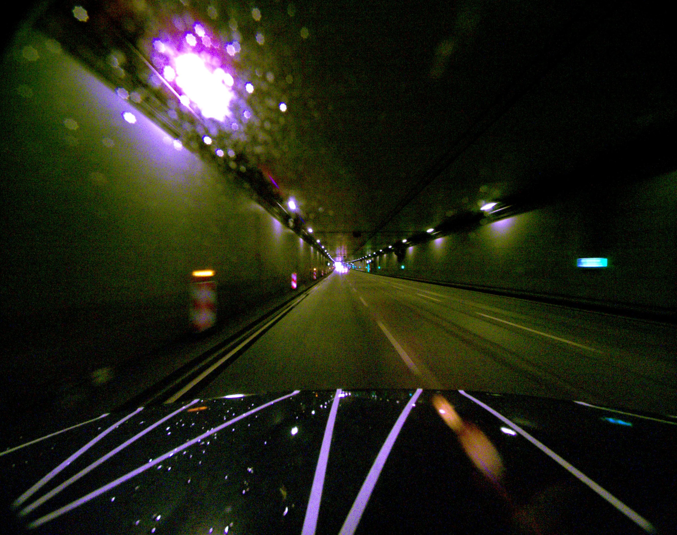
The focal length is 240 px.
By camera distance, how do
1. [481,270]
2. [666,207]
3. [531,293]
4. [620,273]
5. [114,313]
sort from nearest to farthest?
[114,313], [666,207], [620,273], [531,293], [481,270]

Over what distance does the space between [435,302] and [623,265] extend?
20.0 feet

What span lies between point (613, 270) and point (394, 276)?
1190 inches

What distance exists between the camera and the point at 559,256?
32.4ft

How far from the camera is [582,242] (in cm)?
893

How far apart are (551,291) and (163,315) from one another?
13.7 m

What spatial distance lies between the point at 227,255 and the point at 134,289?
3.30m

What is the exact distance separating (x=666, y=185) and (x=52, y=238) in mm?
13238

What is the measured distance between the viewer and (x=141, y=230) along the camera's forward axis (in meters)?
4.05

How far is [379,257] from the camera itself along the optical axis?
55740 millimetres

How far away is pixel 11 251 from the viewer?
8.08ft

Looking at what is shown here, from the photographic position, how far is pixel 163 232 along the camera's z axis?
4.54m

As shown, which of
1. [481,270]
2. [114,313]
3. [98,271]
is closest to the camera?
[98,271]

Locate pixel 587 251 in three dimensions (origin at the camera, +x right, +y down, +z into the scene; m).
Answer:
(9.12, -0.70, 8.75)

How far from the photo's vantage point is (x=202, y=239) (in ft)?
19.2

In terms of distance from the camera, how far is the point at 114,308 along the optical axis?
3.56 m

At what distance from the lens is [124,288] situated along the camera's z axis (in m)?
3.73

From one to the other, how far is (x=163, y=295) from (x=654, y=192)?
12994 millimetres

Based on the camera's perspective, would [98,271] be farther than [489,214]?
No

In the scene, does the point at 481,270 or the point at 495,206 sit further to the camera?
the point at 481,270

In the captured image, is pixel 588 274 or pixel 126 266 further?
pixel 588 274

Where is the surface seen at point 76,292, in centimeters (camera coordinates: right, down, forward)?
(-338, 29, 305)

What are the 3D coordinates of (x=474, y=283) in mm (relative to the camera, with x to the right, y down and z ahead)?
(9108, 903, 16124)
